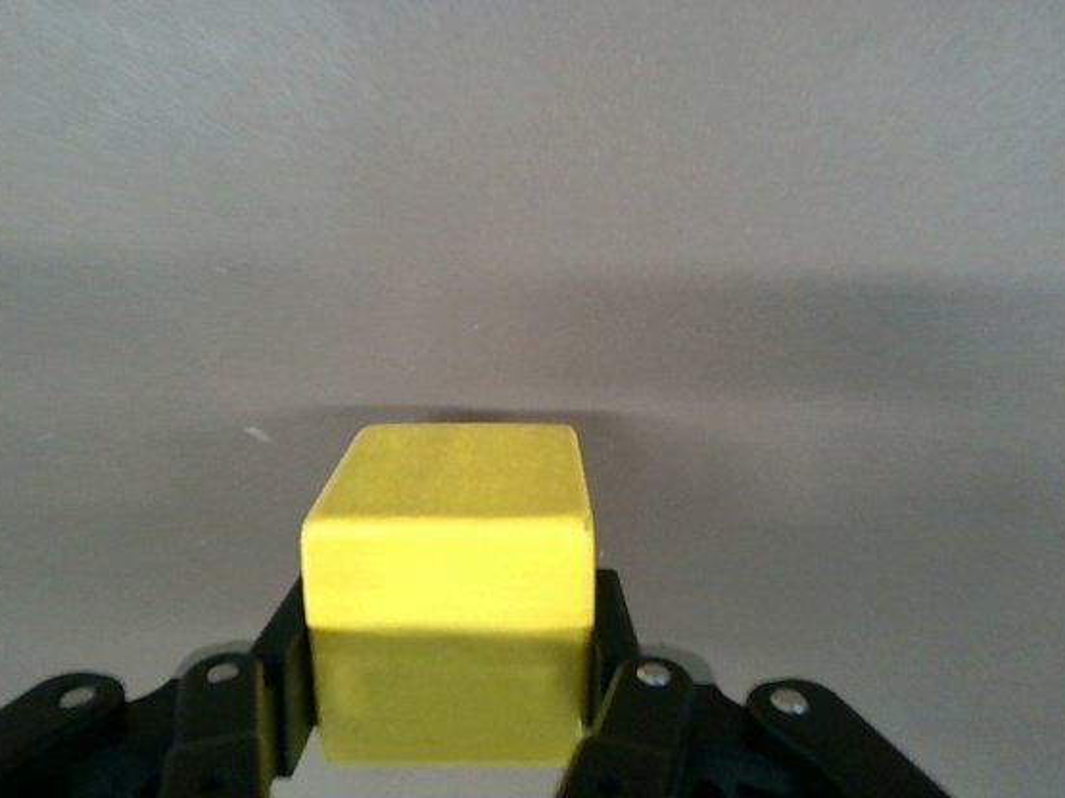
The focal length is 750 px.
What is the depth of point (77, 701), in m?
0.11
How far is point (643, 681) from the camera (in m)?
0.11
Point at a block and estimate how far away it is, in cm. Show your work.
Position in the image: (446, 538)
Endpoints: (306, 593), (593, 593)
Size in pixels = 593 − 306 = 287 px
Real size ≈ 4.9 cm
Depth = focal length × real size / size in pixels = 750 × 4.9 / 287 = 12.8 cm
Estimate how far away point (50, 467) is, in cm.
21.1
